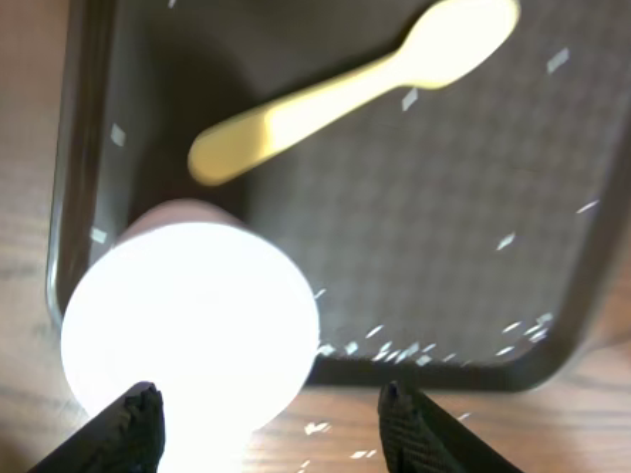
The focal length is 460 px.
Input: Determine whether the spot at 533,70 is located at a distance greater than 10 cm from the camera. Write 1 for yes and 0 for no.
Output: 1
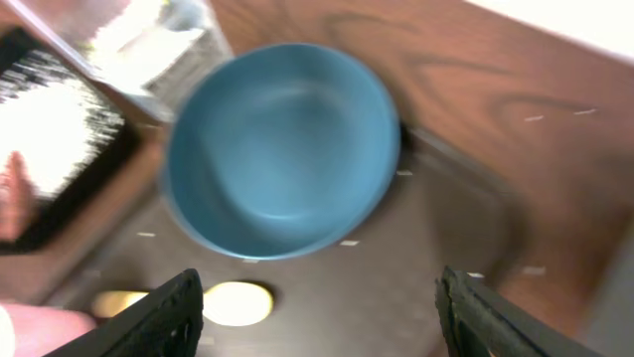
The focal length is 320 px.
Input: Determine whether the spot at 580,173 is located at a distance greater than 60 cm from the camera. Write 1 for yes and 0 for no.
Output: 0
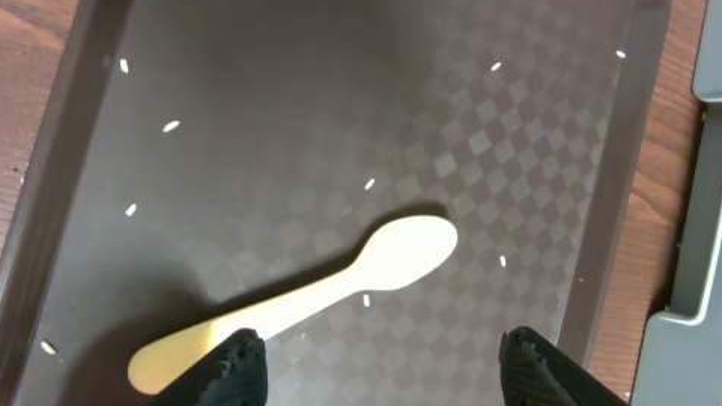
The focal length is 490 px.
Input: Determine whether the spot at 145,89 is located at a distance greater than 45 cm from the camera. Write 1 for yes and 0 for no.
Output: 0
